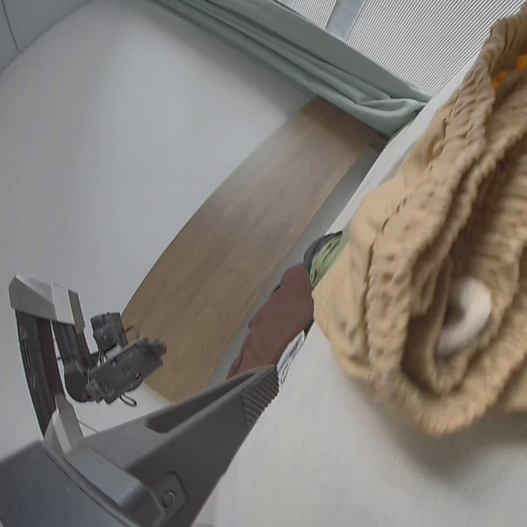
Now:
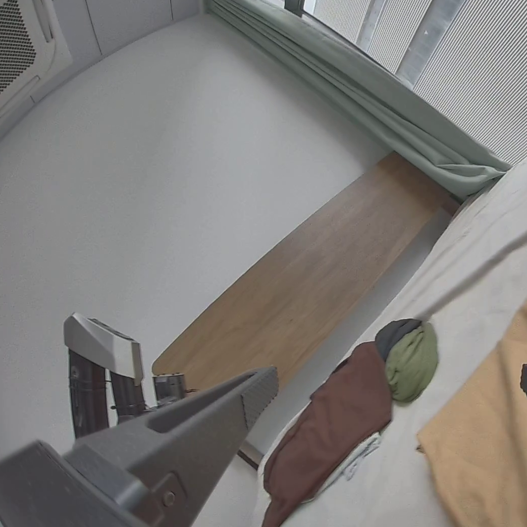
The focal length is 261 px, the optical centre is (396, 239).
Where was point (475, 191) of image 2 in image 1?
[399, 125]
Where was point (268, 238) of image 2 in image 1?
[198, 195]
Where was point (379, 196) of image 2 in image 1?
[305, 141]
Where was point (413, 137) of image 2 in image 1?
[334, 79]
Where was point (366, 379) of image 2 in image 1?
[294, 293]
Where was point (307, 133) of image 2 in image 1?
[228, 88]
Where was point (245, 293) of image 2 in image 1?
[182, 252]
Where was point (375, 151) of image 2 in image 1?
[297, 98]
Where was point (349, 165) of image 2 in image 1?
[272, 114]
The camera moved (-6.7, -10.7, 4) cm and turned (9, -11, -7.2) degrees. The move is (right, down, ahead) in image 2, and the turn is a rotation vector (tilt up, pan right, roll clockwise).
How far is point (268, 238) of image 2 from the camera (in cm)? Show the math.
Same point in image 1: (198, 195)
Lens distortion: too large to triangulate
Depth by eye ≈ 100.5 cm
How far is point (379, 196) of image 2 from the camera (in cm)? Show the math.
Same point in image 1: (305, 141)
Lens distortion: too large to triangulate
Depth by eye ≈ 123.4 cm
